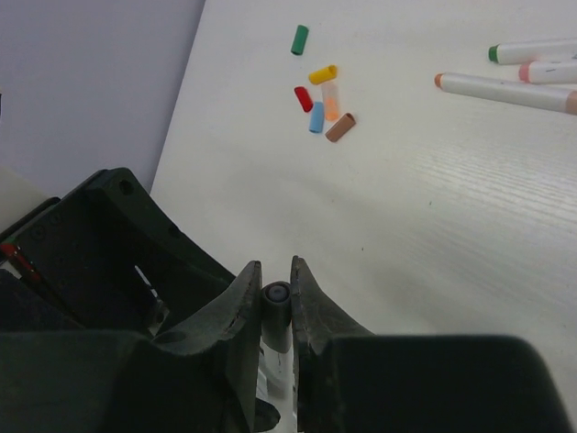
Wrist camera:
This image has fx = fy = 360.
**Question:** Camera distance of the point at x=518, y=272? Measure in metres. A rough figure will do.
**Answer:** Estimated at 0.22 metres.

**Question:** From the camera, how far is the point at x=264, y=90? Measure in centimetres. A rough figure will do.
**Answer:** Estimated at 46 centimetres.

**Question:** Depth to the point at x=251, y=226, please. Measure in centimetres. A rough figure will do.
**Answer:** It's 44 centimetres away.

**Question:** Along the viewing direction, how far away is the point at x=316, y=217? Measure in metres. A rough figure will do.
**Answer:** It's roughly 0.36 metres from the lens.

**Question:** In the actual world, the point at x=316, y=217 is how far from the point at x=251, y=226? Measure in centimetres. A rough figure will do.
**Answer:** Around 11 centimetres.

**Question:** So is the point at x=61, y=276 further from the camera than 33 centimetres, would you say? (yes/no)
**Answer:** no

